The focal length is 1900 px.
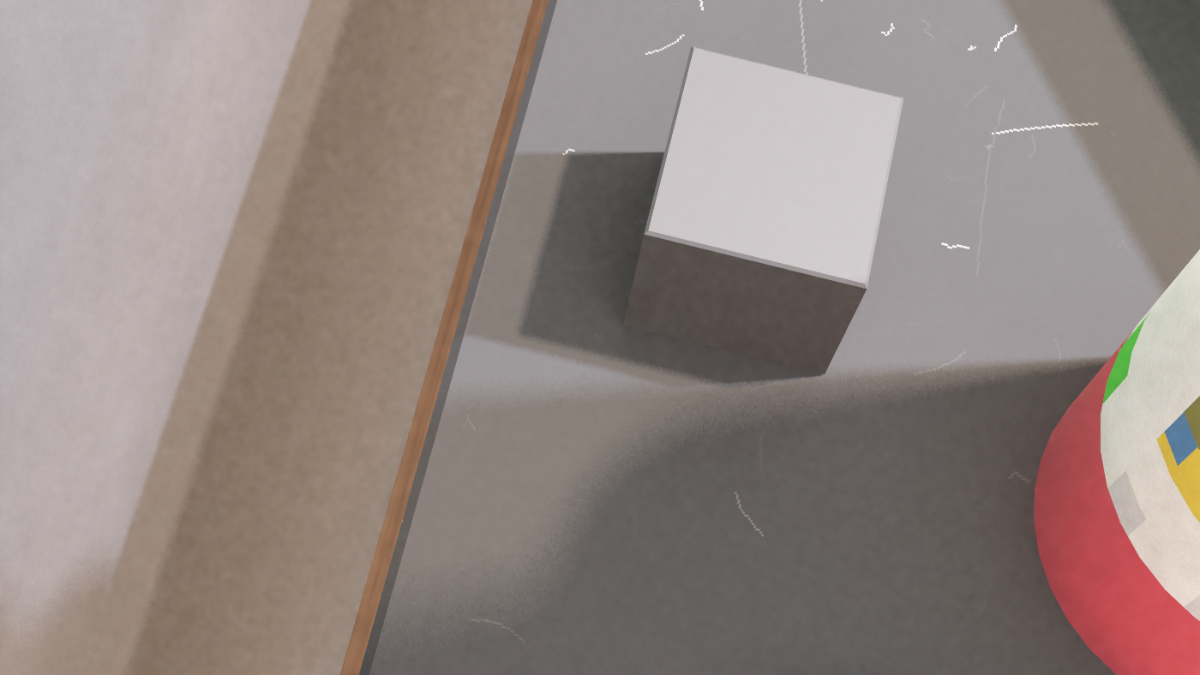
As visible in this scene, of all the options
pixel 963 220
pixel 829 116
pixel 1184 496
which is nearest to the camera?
pixel 1184 496

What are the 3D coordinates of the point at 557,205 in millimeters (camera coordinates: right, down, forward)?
(-9, -27, 384)

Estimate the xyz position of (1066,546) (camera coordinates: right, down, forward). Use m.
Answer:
(0.086, 0.038, 0.349)

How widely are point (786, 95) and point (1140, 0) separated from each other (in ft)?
0.361

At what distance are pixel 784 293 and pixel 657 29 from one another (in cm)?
8.4

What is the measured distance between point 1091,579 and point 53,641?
0.709 ft

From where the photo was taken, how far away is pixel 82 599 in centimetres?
42.2

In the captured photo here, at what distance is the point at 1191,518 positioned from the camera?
0.986ft

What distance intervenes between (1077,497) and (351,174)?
35.8 cm

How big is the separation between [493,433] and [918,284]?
92 millimetres

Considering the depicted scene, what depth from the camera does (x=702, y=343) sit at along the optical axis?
37.3 centimetres

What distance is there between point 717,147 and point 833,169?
0.84 inches

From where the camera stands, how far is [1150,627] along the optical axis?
33.2 centimetres

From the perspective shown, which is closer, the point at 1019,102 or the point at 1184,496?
the point at 1184,496

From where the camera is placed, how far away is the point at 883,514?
1.192 feet

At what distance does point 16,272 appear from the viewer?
1.068 feet

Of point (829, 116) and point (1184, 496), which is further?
point (829, 116)

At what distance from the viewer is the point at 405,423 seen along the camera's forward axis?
1.004 metres

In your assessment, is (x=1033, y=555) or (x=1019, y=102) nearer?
(x=1033, y=555)

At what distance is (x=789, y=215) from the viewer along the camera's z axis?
34.1 centimetres

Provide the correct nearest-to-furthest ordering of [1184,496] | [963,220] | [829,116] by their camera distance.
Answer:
[1184,496], [829,116], [963,220]

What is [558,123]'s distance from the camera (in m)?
0.392

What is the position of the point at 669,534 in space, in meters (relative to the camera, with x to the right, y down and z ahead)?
(0.013, 0.037, 0.358)
